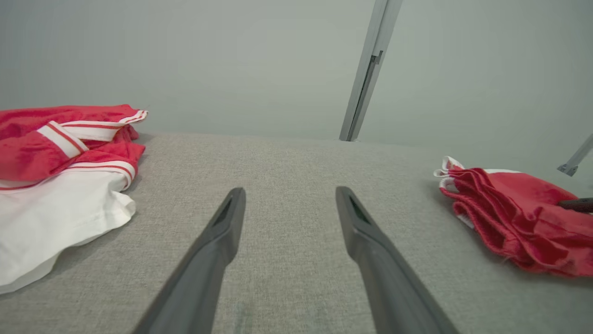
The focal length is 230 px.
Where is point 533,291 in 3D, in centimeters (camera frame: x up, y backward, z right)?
(-10.0, -18.7, 20.8)

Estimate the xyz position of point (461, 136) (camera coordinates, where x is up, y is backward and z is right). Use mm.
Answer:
(141, -784, 577)

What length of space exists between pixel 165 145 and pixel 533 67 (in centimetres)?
103.3

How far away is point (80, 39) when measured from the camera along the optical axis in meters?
0.497

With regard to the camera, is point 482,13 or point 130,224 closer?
point 130,224

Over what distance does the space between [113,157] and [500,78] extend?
978 mm

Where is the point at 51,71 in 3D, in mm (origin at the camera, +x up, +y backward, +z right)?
(257, -522, -596)

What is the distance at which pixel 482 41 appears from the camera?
612mm

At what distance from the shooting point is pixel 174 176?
25.7cm

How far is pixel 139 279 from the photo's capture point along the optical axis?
0.514ft

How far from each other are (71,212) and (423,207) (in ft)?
1.086

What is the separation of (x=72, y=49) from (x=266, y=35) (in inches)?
17.94

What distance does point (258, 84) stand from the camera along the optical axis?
608 mm

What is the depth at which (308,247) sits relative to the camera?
19.5 centimetres

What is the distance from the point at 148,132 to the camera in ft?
1.182

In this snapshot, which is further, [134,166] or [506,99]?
[506,99]

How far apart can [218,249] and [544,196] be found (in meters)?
0.347

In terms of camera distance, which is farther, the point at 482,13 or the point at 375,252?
the point at 482,13

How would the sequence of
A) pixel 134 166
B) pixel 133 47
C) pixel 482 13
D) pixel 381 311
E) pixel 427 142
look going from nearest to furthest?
pixel 381 311 → pixel 134 166 → pixel 133 47 → pixel 482 13 → pixel 427 142

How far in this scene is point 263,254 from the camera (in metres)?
0.184

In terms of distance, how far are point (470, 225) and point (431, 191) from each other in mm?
63

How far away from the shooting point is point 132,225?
7.59 inches

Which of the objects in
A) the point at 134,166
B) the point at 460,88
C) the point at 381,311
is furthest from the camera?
the point at 460,88
